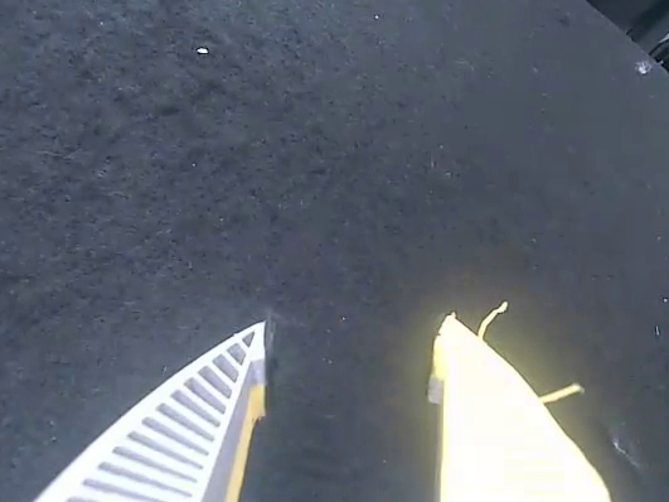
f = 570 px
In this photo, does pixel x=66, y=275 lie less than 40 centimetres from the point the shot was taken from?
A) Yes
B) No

A) Yes

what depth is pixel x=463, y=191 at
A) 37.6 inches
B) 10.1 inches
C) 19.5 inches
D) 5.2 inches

B) 10.1 inches

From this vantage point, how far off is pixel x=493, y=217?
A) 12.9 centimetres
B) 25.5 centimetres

B) 25.5 centimetres

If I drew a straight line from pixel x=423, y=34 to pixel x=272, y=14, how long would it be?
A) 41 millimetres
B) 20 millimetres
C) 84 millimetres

C) 84 millimetres

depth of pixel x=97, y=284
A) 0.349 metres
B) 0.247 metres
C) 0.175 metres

C) 0.175 metres

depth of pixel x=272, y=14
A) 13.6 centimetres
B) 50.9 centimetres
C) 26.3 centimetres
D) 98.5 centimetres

C) 26.3 centimetres

